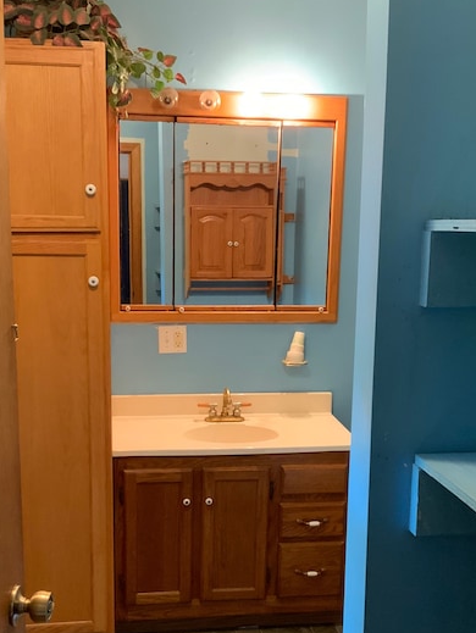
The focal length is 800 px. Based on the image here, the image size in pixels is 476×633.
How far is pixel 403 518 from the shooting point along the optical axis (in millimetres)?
1519

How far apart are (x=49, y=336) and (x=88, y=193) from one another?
0.48 metres

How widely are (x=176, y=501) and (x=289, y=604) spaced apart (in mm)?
635

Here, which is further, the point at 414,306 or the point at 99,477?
the point at 99,477

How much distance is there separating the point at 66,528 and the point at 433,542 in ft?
5.12

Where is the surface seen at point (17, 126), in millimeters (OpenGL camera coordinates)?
(-690, 592, -2554)

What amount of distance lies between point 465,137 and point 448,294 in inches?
11.2

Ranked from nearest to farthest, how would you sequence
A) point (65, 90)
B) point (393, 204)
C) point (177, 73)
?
point (393, 204) → point (65, 90) → point (177, 73)

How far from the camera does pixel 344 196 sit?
335 centimetres

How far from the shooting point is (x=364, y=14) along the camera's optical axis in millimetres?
3230

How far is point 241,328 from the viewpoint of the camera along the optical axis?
3.33 metres

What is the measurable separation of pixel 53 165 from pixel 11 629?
1647 millimetres

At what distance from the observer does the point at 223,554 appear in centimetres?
296

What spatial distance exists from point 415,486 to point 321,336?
1.91m

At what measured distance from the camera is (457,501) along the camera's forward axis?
1487 millimetres

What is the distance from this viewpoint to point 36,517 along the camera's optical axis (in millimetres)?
2680

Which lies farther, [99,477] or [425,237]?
[99,477]

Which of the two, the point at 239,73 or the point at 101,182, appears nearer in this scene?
the point at 101,182

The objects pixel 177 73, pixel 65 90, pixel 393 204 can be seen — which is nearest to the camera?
pixel 393 204

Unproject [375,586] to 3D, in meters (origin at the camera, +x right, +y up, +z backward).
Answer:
(0.27, -0.53, -1.53)

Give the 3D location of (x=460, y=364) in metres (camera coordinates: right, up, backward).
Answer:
(0.42, -0.09, -1.51)

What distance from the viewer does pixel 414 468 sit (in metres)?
1.50

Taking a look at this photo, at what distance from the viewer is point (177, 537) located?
2915 millimetres
